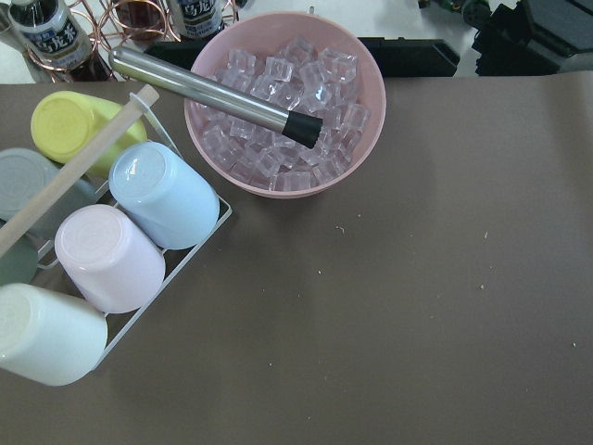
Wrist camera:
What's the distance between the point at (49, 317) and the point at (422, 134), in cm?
Roughly 42.9 centimetres
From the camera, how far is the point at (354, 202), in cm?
Roughly 49.9 centimetres
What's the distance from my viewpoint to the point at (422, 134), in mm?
Roughly 520 millimetres
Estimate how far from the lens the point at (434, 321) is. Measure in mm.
Roughly 468 millimetres
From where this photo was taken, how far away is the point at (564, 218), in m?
Roughly 0.499 metres
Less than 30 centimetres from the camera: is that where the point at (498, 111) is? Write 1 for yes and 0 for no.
0
